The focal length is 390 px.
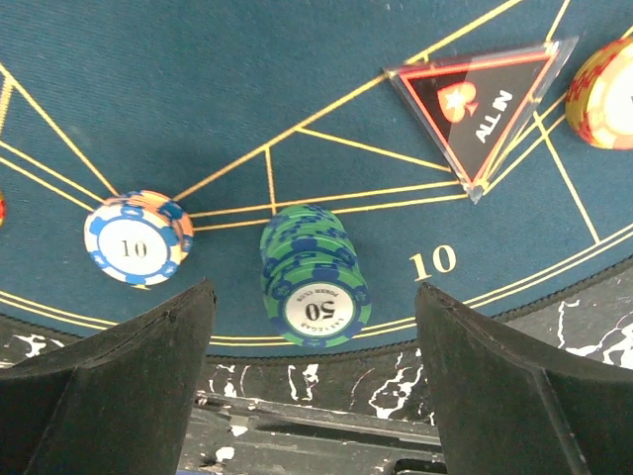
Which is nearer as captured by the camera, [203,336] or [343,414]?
[203,336]

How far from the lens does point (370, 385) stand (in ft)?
0.82

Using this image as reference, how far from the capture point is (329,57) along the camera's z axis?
0.482 ft

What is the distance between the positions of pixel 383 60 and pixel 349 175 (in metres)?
0.05

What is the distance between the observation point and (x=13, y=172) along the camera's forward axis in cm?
16.6

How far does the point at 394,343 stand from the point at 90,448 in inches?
7.14

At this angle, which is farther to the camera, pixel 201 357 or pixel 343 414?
pixel 343 414

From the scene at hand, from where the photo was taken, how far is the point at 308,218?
0.536 feet

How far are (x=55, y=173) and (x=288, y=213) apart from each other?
0.10 metres

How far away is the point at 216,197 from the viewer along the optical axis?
0.17 metres

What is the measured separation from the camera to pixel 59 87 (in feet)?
0.49

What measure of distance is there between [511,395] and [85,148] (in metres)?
0.17

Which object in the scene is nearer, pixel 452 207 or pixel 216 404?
pixel 452 207

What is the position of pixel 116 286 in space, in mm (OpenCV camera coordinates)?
(-103, 23, 198)

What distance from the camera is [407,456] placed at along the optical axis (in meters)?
0.30

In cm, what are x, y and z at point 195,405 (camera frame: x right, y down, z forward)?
(-8.2, 11.1, 26.1)

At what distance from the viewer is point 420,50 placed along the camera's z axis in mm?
147
